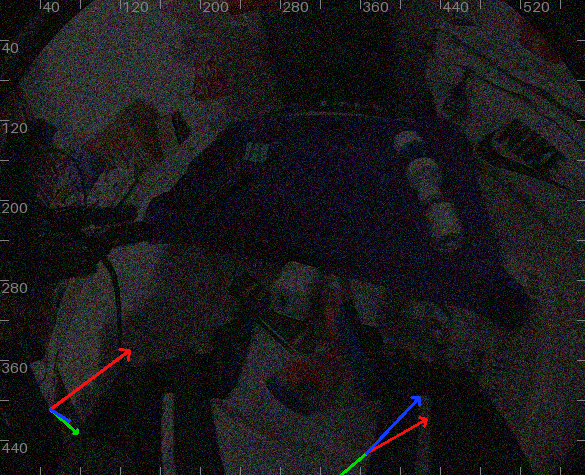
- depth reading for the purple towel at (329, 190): 224 mm
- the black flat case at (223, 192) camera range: 244 mm
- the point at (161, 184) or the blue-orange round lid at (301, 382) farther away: The point at (161, 184)
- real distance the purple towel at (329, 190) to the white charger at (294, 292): 127 mm
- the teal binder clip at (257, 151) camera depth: 275 mm
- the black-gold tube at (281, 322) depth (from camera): 151 mm
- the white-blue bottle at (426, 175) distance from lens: 178 mm
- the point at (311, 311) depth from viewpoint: 160 mm
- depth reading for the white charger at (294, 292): 138 mm
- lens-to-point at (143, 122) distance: 623 mm
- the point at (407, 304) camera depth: 149 mm
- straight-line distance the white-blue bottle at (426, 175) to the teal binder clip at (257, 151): 207 mm
